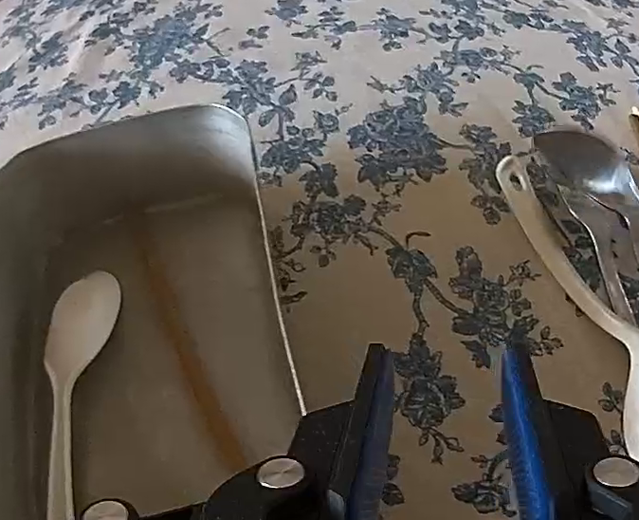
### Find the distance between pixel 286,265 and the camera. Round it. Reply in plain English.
The distance between the lens and pixel 286,265 is 0.26 meters.

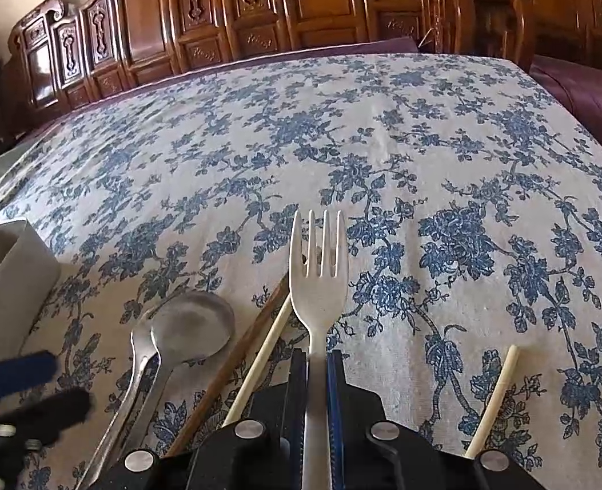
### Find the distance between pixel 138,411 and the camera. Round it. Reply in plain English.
The distance between the lens and pixel 138,411 is 0.15 meters.

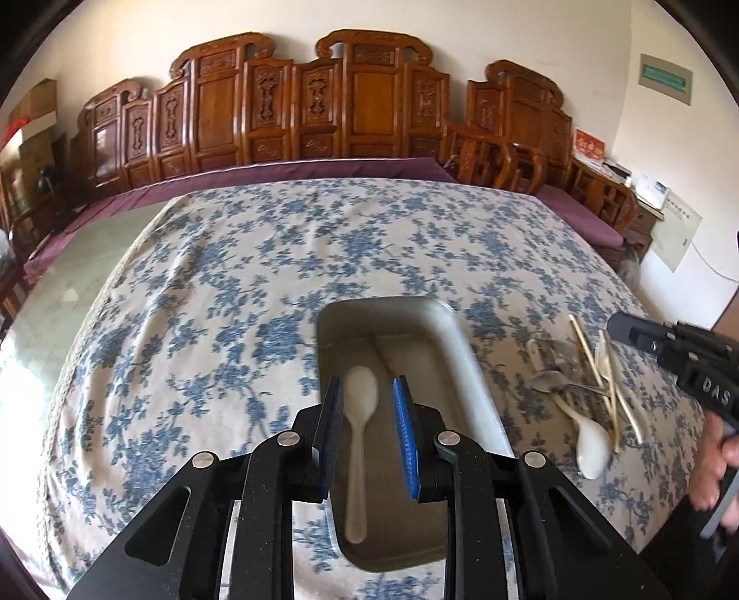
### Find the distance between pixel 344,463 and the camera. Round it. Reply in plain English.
The distance between the lens and pixel 344,463 is 0.20 meters.

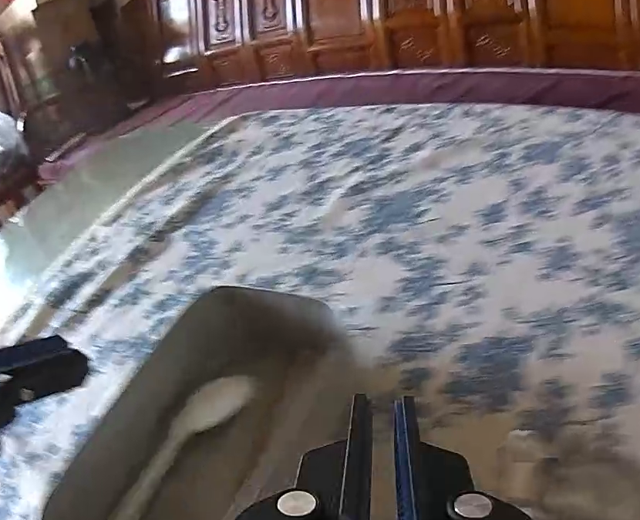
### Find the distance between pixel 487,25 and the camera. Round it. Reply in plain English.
The distance between the lens and pixel 487,25 is 1.10 meters.

